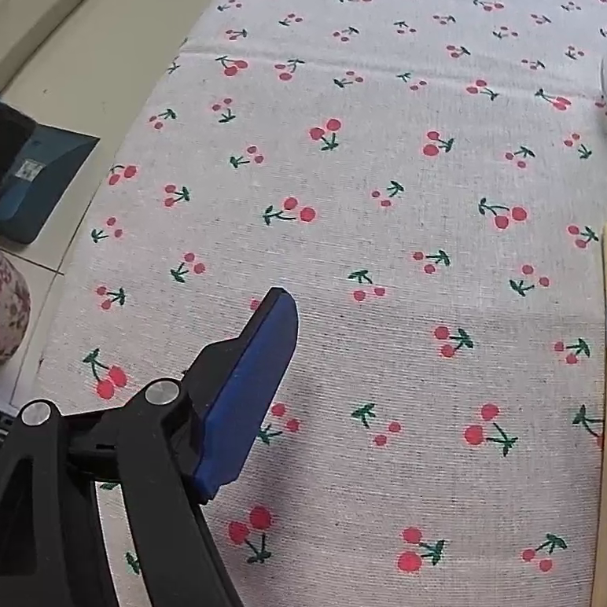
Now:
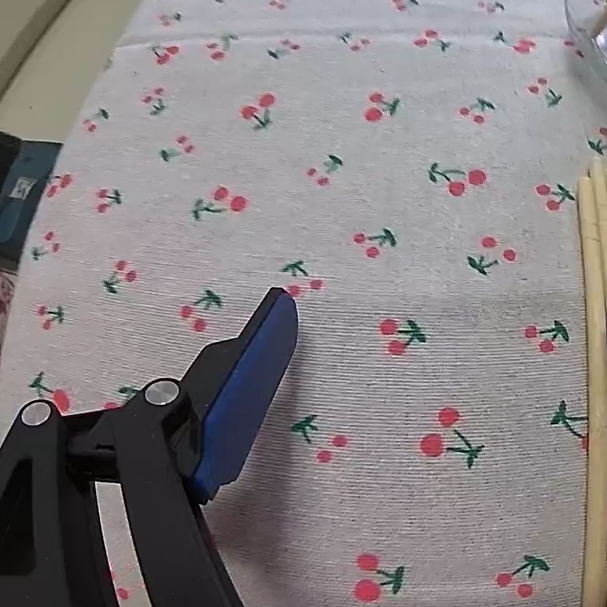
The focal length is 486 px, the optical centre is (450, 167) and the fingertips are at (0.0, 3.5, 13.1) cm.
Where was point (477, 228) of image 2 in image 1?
[518, 257]
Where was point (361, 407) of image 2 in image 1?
[415, 399]
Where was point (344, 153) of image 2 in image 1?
[405, 181]
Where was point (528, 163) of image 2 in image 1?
[562, 206]
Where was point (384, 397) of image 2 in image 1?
[436, 392]
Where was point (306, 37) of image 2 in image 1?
[368, 71]
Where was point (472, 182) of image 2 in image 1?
[515, 218]
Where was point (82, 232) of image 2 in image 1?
[147, 222]
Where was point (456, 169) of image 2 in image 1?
[501, 205]
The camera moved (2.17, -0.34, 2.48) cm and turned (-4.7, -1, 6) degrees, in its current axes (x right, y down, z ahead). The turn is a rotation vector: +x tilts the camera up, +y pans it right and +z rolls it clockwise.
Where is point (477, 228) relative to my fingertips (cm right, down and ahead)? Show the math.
Match in image 1: (518, 257)
Lens distortion: small
With the camera's turn undone = (518, 257) rotated by (4.7, 1, -6) degrees = (533, 209)
Disparity in x = 533 - 477 = 56 px
Pixels from centre = 533 - 450 = 83 px
Depth = (focal length * move right - pixels from centre * move ahead) / disparity = (486 * 2.17 - 83 * 2.48) / 56 = (1054.62 - 205.84) / 56 = 848.78 / 56 = 15.2 cm
Right of the camera = (x - centre x) * depth / focal length = (477 - 450) * 15.2 / 486 = 0.8 cm
Down from the camera = (y - centre y) * depth / focal length = (228 - 167) * 15.2 / 486 = 1.9 cm
From the fingertips = (right, down, depth) - fingertips = (0.8, 1.9, 15.2) - (0.0, 3.5, 13.1) = (0.8, -1.6, 2.1) cm
Between the fingers? no
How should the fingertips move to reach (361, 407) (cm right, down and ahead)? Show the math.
Match in image 1: (415, 399)
Lens distortion: too large to triangulate
Estimated depth ~ 11.3 cm
Right of the camera ~ -2.3 cm
Down from the camera ~ 6.2 cm
From the fingertips = (right, down, depth) - fingertips = (-2.3, 6.2, 11.3) - (0.0, 3.5, 13.1) = (-2.3, 2.7, -1.8) cm
Between the fingers? no
